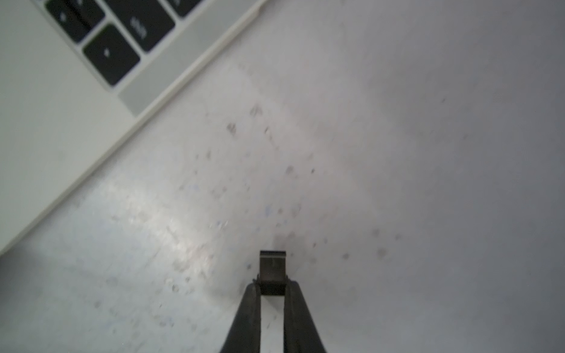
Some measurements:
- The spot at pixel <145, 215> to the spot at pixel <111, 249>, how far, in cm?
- The actual distance between the spot at pixel <145, 215> and the spot at pixel <111, 249> is close to 2.3 cm.
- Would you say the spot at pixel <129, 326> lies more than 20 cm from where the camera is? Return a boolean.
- false
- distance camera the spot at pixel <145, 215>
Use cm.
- The camera sees the spot at pixel <145, 215> at a depth of 9.1 cm.
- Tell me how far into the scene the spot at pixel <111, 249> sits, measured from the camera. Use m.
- The spot at pixel <111, 249> sits 0.091 m from the camera.
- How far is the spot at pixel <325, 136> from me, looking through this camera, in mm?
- Looking through the camera, the spot at pixel <325, 136> is about 95 mm away.
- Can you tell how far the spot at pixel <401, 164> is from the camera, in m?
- Relative to the camera, the spot at pixel <401, 164> sits at a depth of 0.101 m.
